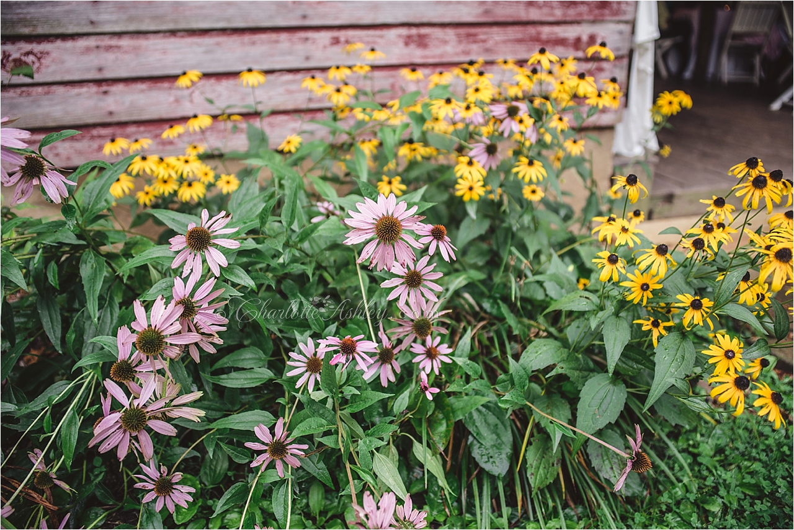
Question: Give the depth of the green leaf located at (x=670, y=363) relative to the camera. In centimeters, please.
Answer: 83.0

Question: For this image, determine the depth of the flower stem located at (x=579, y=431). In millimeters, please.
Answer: 829

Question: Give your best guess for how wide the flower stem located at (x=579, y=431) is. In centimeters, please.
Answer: 0.3

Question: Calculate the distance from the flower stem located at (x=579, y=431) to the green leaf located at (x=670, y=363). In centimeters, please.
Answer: 16.7

